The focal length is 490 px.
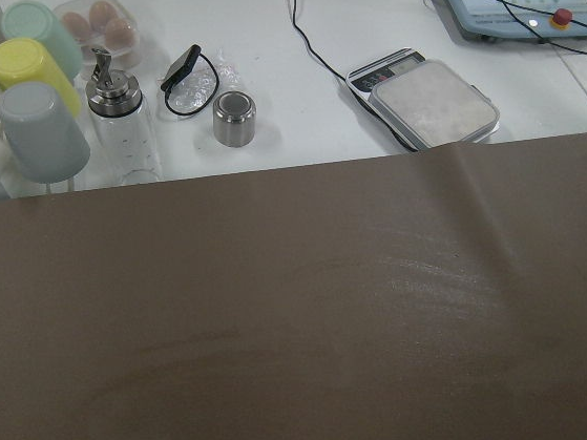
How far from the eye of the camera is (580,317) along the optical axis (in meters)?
0.470

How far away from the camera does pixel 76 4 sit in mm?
698

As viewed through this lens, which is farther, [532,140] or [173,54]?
[173,54]

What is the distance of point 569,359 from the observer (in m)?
0.446

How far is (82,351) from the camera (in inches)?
15.96

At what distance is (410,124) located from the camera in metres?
0.676

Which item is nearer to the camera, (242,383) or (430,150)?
(242,383)

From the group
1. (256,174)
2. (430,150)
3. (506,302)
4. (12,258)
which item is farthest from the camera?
(430,150)

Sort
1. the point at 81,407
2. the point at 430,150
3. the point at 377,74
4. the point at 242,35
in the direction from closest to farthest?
the point at 81,407, the point at 430,150, the point at 377,74, the point at 242,35

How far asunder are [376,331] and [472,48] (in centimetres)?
60.2

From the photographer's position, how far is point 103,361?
403 mm

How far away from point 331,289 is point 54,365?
24.6 centimetres

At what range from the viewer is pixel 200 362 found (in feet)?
1.346

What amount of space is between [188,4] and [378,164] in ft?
1.611

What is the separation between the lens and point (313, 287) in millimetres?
458

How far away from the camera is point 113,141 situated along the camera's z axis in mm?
504

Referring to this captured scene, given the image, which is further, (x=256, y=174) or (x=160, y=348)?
(x=256, y=174)

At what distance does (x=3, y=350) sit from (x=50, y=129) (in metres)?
0.208

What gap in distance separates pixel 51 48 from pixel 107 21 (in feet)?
0.593

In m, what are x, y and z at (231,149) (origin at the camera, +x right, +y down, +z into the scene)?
(-0.084, -0.096, 0.666)

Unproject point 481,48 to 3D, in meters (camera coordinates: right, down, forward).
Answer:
(0.321, -0.292, 0.838)

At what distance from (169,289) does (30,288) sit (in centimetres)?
12.0

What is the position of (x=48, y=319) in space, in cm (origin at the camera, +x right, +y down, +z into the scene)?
(-21.0, 8.6, 41.6)
